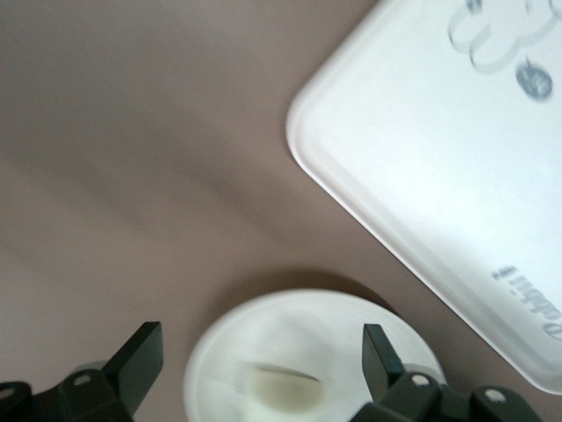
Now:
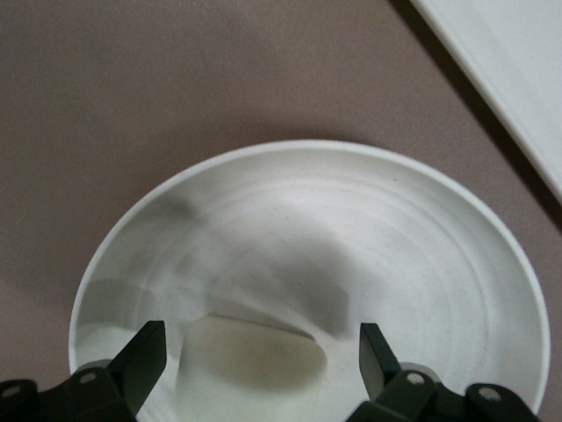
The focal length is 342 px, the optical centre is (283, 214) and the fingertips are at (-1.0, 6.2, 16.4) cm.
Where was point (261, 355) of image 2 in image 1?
[288, 391]
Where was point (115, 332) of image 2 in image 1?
[211, 383]
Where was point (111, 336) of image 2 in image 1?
[210, 385]
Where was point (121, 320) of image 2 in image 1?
[213, 377]
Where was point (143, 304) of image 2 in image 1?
[223, 367]
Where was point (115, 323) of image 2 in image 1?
[211, 378]
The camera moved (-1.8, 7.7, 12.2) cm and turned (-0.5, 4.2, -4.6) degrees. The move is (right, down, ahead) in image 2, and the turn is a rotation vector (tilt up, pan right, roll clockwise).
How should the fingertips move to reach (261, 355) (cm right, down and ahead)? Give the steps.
In image 1: (288, 391)
Lens distortion: small
Corrected for the turn = (288, 391) rotated by (0.5, -4.2, 4.6) degrees = (249, 387)
Parallax in y = 387 − 355 = 32 px
Pixels from centre = 387 − 214 = 173 px
Depth = (focal length × move down − pixels from centre × move ahead) ÷ parallax = (342 × 7.7 − 173 × 12.2) ÷ 32 = (2633.4 − 2110.6) ÷ 32 = 522.8 ÷ 32 = 16.3 cm
Right of the camera = (x − centre x) × depth ÷ focal length = (261 − 283) × 16.3 ÷ 342 = -1.0 cm
Down from the camera = (y − centre y) × depth ÷ focal length = (355 − 214) × 16.3 ÷ 342 = 6.7 cm
Offset = (right, down, depth) − fingertips = (-1.0, 6.7, 16.3) − (-1.0, 6.2, 16.4) = (0.0, 0.5, -0.1) cm
Would closing now pinch that exact spot? yes
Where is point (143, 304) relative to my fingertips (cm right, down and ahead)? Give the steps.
In image 1: (223, 367)
Lens distortion: small
Corrected for the turn = (223, 367) rotated by (0.5, -4.2, 4.6) degrees = (185, 360)
Parallax in y = 360 − 304 = 56 px
Pixels from centre = 360 − 214 = 146 px
Depth = (focal length × move down − pixels from centre × move ahead) ÷ parallax = (342 × 7.7 − 146 × 12.2) ÷ 56 = (2633.4 − 1781.2) ÷ 56 = 852.2 ÷ 56 = 15.2 cm
Right of the camera = (x − centre x) × depth ÷ focal length = (143 − 283) × 15.2 ÷ 342 = -6.2 cm
Down from the camera = (y − centre y) × depth ÷ focal length = (304 − 214) × 15.2 ÷ 342 = 4.0 cm
Offset = (right, down, depth) − fingertips = (-6.2, 4.0, 15.2) − (-1.0, 6.2, 16.4) = (-5.2, -2.2, -1.2) cm
Would closing now pinch that exact spot? no
